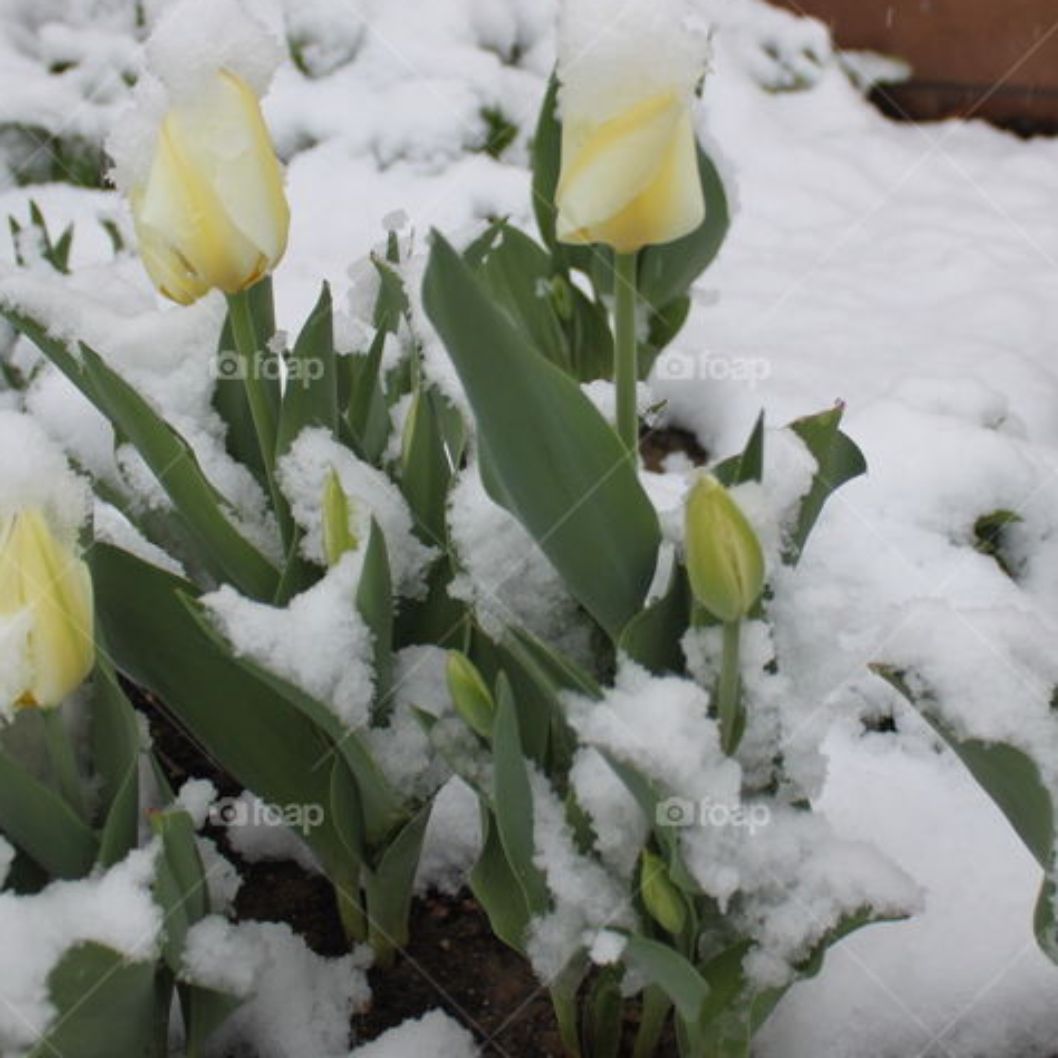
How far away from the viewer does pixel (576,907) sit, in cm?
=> 69.8 centimeters
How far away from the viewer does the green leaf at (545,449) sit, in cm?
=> 66.8 centimeters
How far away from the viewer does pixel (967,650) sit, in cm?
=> 67.9 centimeters
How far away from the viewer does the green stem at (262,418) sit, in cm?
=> 73.0 centimeters
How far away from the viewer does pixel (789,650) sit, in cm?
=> 71.1 centimeters
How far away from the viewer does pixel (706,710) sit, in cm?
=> 69.1 centimeters
